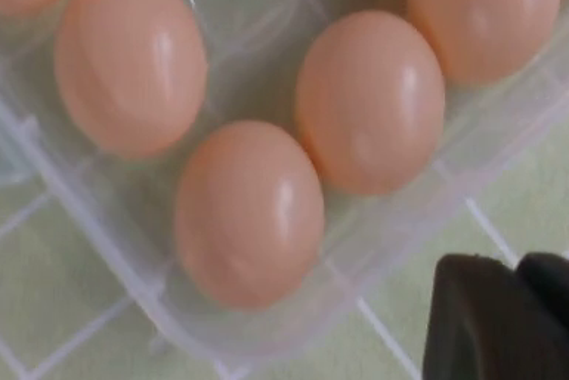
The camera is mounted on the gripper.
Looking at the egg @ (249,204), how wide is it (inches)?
The egg @ (249,204) is roughly 1.7 in across.
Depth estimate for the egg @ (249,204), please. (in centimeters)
Measured from the camera, the egg @ (249,204) is 24.4 cm away.
